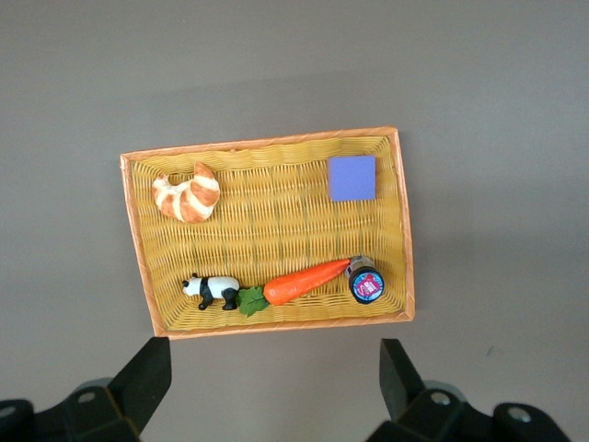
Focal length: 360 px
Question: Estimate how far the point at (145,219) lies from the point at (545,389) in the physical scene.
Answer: approximately 71.4 cm

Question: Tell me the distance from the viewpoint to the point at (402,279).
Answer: approximately 52.0 cm

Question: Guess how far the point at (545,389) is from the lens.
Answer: approximately 60.4 cm

